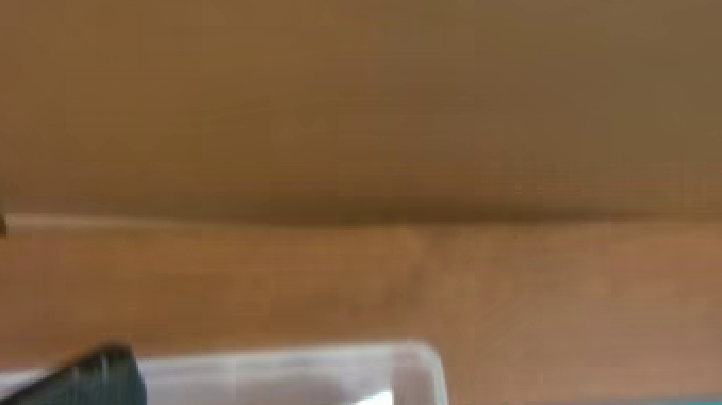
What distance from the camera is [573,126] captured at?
516 millimetres

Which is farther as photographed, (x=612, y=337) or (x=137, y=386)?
(x=612, y=337)

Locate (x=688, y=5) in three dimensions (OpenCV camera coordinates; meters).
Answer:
(0.212, -0.127, 0.412)

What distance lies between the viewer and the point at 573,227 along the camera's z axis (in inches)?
23.77

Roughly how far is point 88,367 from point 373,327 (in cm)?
49.1

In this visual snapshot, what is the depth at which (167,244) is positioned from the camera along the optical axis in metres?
0.66

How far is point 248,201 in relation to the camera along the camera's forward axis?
631 mm

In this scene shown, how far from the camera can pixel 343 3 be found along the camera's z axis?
0.45 metres

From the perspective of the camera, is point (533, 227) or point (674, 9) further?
point (533, 227)

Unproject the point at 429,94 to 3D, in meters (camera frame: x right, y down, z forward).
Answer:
(0.051, -0.079, 0.504)

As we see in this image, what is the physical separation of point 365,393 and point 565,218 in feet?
0.81

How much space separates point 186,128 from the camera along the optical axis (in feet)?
1.85

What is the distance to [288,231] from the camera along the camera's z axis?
645 mm

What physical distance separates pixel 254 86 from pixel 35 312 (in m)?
0.28

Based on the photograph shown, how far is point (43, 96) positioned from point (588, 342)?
1.496 feet

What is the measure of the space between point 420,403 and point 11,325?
35.6 cm

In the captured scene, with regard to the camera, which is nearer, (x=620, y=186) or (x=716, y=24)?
(x=716, y=24)

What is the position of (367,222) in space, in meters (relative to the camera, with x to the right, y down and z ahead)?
(0.008, 0.017, 0.639)

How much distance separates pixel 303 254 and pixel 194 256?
0.314 ft

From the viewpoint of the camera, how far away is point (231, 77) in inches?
20.17

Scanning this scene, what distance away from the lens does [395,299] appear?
58.8cm

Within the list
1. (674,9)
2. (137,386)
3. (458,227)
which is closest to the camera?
(137,386)

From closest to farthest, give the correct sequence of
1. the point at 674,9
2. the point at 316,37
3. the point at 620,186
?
the point at 674,9
the point at 316,37
the point at 620,186
